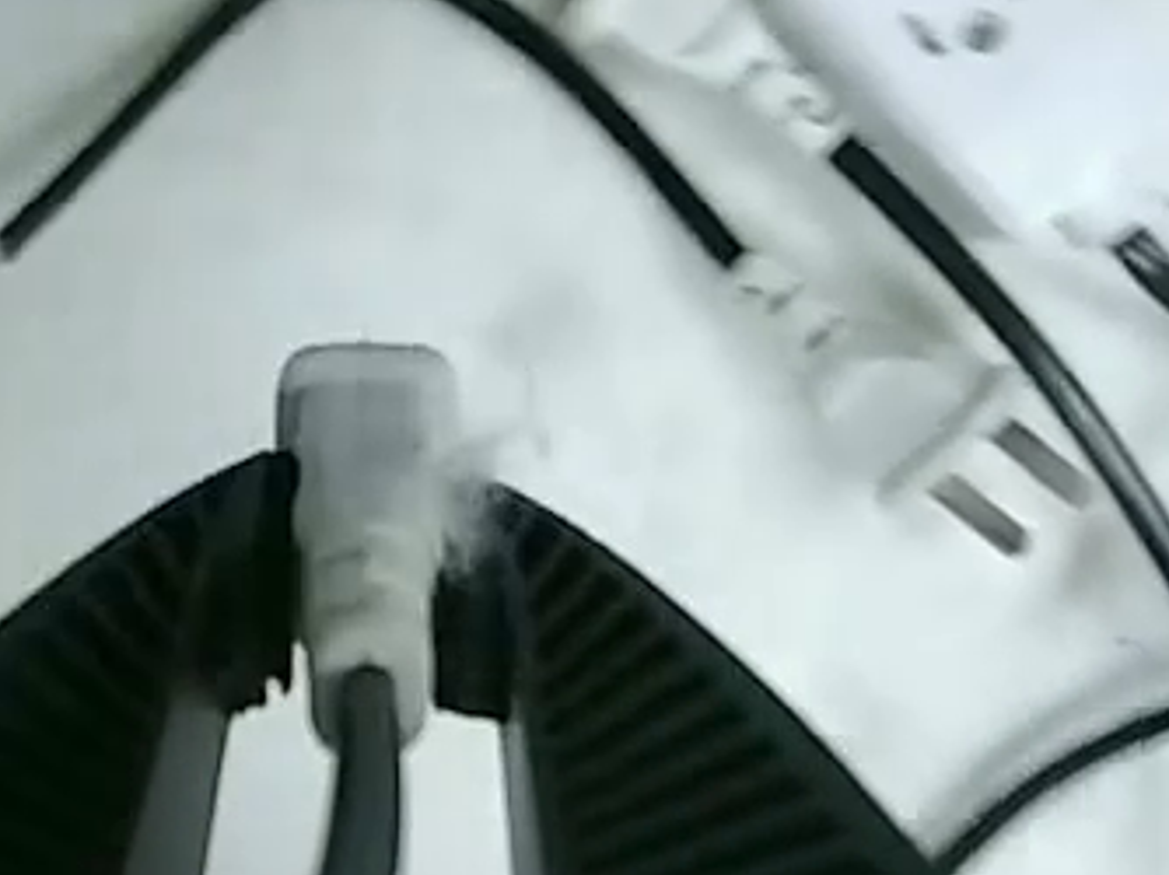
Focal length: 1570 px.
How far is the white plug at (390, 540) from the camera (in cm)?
12.9
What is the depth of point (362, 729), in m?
0.11
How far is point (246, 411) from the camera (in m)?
0.22
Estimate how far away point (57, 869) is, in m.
0.09
